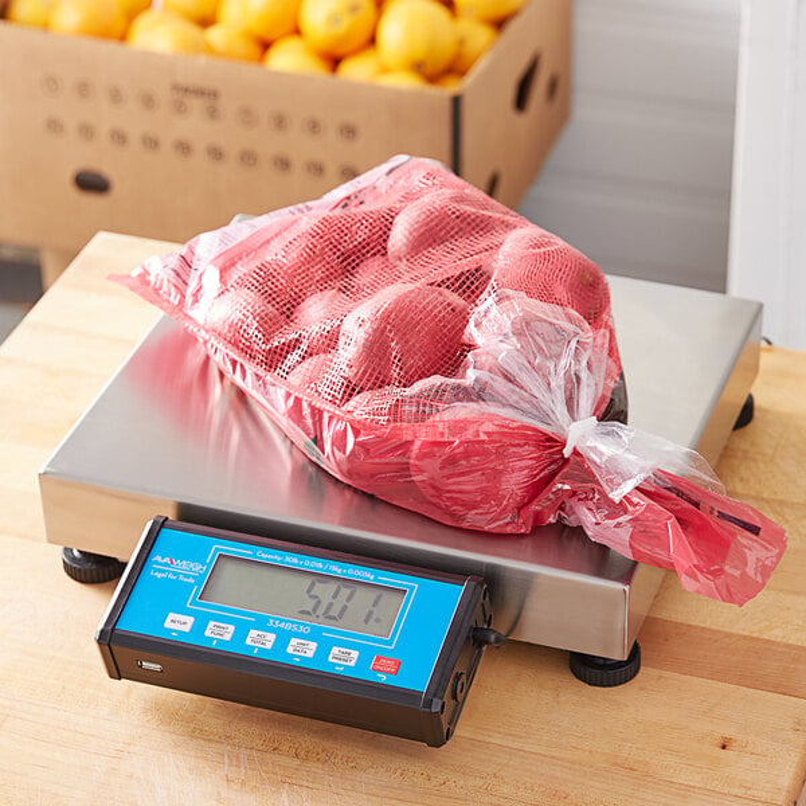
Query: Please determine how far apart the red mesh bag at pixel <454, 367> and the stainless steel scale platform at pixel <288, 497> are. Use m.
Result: About 0.124 metres
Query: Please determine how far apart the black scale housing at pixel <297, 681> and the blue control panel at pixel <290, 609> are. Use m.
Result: About 0.050 metres
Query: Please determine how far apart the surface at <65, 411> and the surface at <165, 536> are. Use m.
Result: About 0.262 metres
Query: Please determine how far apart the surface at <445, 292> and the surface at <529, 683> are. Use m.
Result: About 0.233 metres
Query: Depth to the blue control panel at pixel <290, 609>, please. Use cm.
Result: About 120.8 centimetres
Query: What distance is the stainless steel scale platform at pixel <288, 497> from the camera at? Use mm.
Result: About 1272 millimetres
